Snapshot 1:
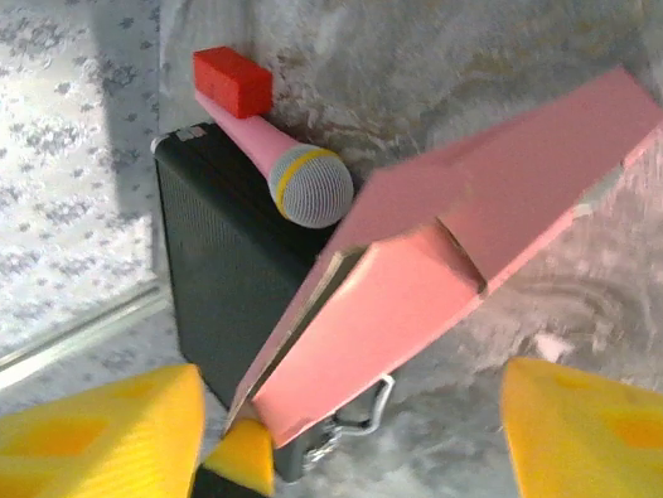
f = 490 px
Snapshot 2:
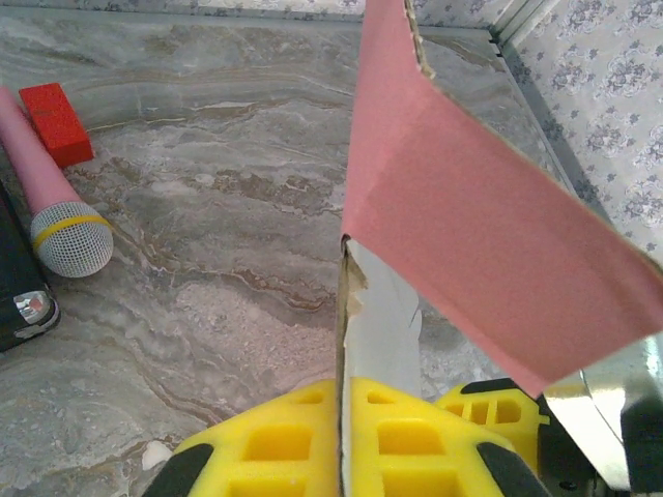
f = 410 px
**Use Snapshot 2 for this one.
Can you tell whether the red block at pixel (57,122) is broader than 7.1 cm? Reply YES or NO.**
NO.

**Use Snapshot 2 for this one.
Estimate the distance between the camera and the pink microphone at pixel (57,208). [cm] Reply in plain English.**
28.6 cm from the camera.

